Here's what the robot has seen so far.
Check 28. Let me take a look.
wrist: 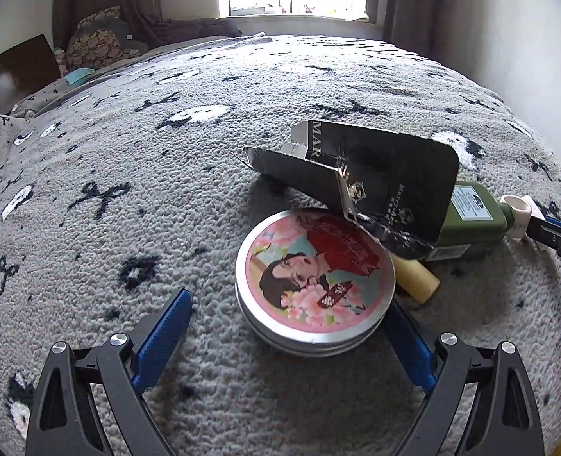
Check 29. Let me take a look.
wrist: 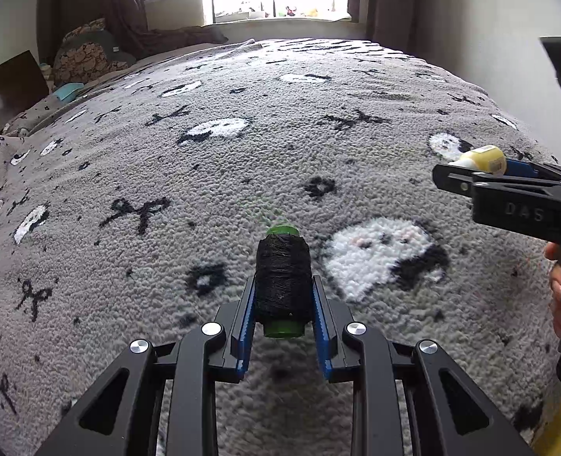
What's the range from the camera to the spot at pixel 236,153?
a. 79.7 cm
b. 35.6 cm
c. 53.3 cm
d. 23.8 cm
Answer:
d
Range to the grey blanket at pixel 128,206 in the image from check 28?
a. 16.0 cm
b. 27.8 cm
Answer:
a
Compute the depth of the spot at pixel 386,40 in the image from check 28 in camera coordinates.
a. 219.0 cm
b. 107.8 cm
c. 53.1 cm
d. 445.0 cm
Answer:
b
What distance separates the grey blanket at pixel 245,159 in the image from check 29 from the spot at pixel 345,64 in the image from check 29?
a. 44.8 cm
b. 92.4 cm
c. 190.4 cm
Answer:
a
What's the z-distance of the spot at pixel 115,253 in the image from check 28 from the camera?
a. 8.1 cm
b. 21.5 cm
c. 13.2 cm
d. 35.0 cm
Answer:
c
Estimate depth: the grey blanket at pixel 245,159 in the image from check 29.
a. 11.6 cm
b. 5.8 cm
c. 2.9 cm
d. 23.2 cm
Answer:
d
